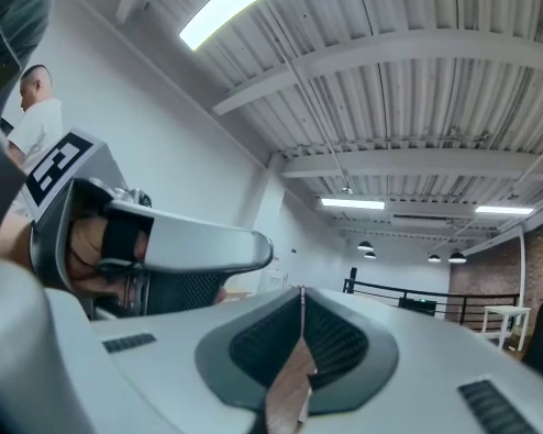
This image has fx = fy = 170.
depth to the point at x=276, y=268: 329 centimetres.
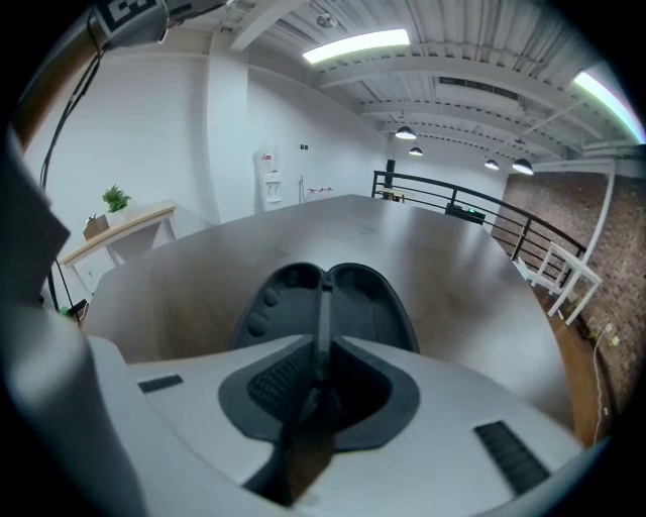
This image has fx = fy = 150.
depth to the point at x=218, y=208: 180 centimetres.
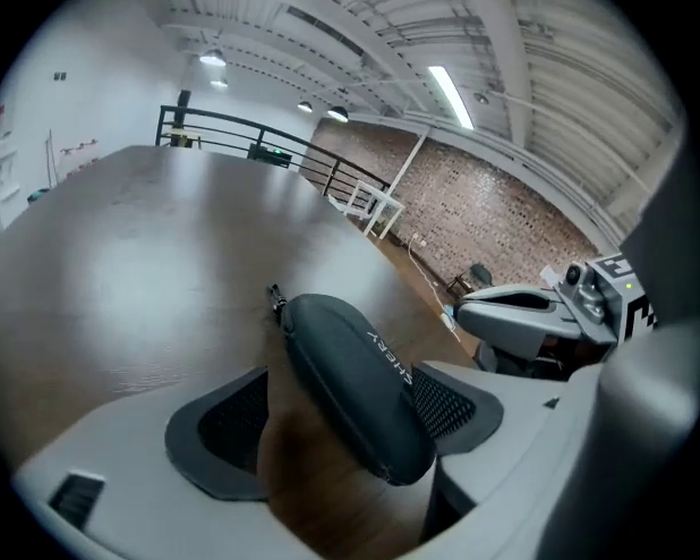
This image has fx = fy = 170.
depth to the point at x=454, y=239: 292 centimetres.
